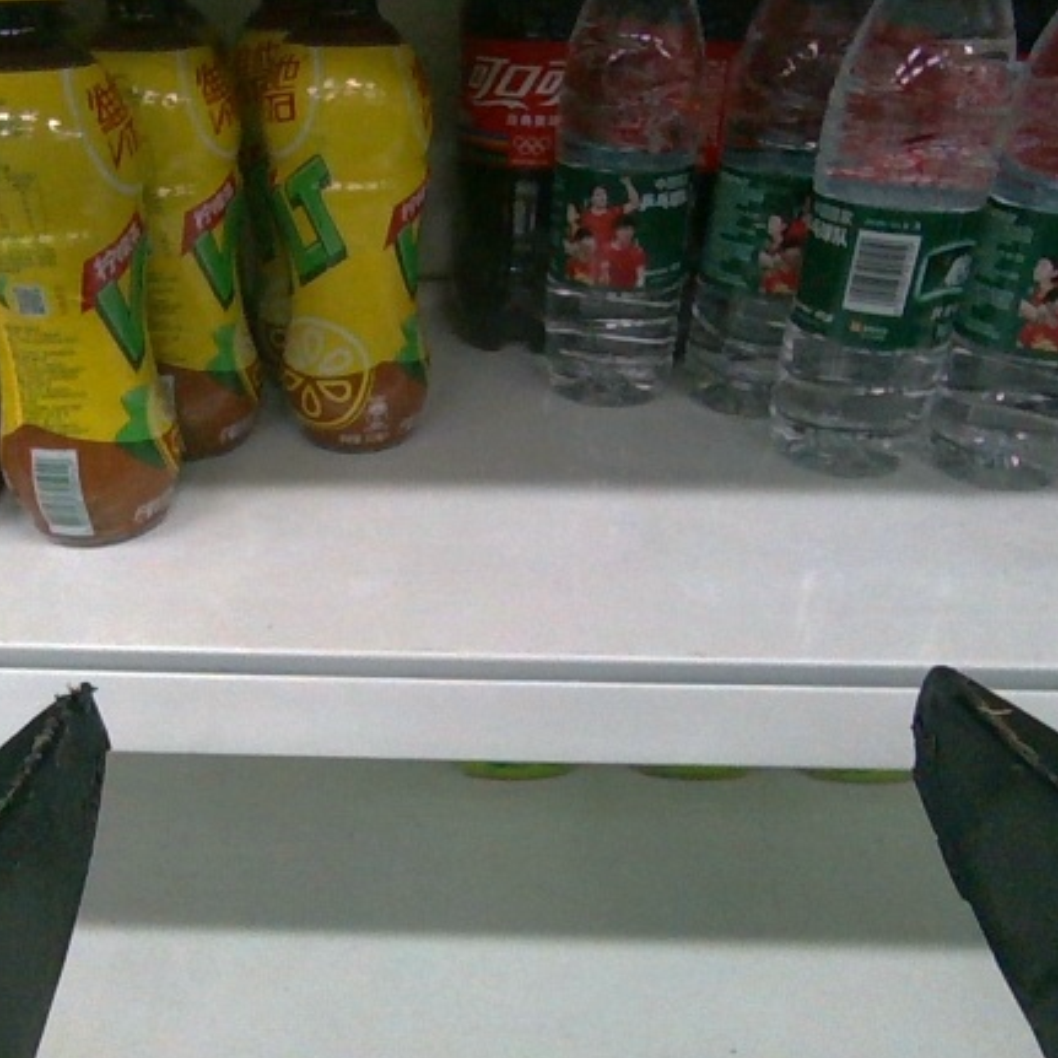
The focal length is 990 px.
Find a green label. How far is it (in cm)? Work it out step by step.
Pixel: (887, 273)
Edge pixels: (806, 261), (964, 286)
Size in pixels = sqrt((964 - 806)**2 + (286 - 261)**2) = 160 px
Real size ~ 5.9 cm
Distance = focal length * real size / size in pixels = 990 * 5.9 / 160 = 36.5 cm
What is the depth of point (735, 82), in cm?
42.3
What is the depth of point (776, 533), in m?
0.39
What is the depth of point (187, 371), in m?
0.41
